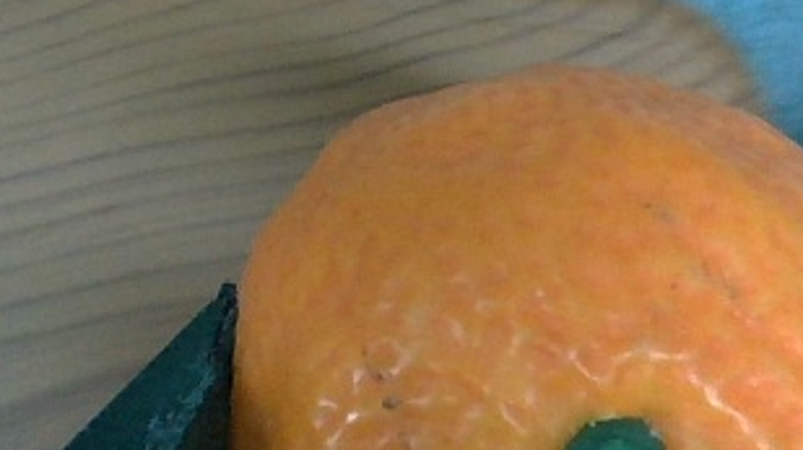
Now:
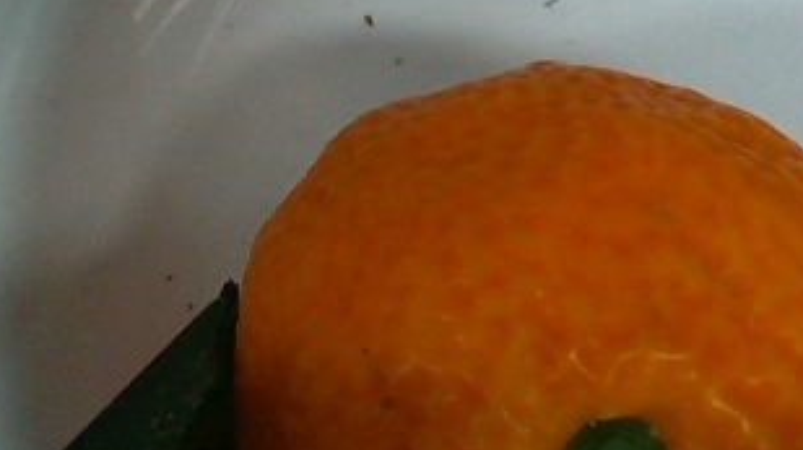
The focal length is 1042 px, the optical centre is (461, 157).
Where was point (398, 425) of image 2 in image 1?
moved
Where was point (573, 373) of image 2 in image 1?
moved
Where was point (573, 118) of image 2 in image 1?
moved
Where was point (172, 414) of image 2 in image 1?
on the gripper
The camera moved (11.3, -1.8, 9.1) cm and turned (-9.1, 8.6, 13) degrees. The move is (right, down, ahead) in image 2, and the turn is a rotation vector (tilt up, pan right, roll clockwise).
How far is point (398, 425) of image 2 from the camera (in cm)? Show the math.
Same point in image 1: it moved, so can't triangulate
Depth: about 7.6 cm
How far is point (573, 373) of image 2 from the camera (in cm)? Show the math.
Same point in image 1: it moved, so can't triangulate
Depth: about 7.5 cm
